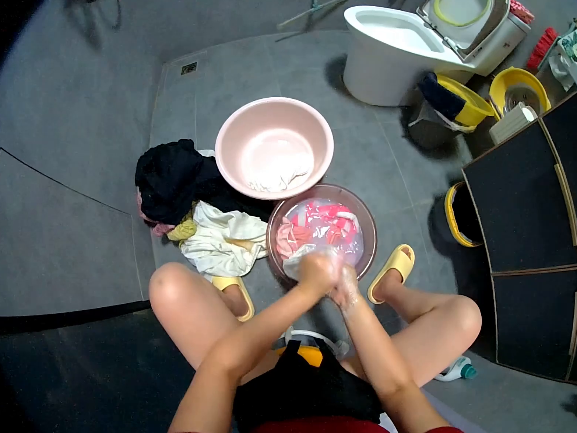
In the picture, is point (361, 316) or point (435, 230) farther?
point (435, 230)

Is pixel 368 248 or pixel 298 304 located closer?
pixel 298 304

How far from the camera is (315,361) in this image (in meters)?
0.50

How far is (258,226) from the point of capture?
2.468 feet

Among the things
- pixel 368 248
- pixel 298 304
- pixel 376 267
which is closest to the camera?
pixel 298 304

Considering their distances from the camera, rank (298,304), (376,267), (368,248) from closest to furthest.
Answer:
(298,304) → (368,248) → (376,267)

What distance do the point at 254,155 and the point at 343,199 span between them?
1.134ft

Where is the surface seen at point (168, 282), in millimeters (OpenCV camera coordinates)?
(-199, 106, 325)

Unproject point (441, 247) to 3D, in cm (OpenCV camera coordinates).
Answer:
(61.9, 12.7, 76.7)

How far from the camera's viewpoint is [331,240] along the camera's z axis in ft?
2.43

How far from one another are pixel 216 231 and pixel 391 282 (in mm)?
599

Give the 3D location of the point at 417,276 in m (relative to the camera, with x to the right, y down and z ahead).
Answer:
(0.532, 0.253, 0.814)

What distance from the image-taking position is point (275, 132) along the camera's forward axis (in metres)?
0.80

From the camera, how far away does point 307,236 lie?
74.1 cm

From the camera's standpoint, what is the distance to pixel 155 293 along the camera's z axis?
0.32 m

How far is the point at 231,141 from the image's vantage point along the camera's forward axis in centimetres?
74.8

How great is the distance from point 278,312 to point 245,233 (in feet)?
1.28

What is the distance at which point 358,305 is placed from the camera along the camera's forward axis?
15.17 inches

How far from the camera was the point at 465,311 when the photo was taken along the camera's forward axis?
0.981 feet

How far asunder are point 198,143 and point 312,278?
0.75m

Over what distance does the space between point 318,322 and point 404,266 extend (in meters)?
0.38

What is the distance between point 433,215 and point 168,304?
0.94m
